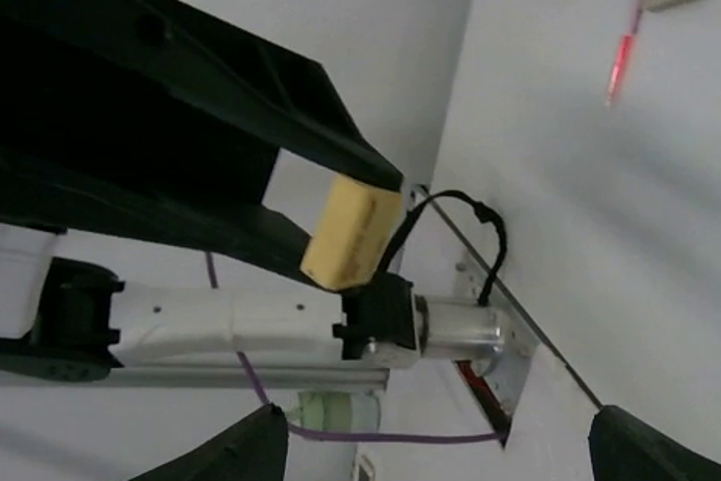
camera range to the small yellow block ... 172 millimeters.
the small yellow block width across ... 21 millimeters.
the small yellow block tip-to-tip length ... 33 millimeters.
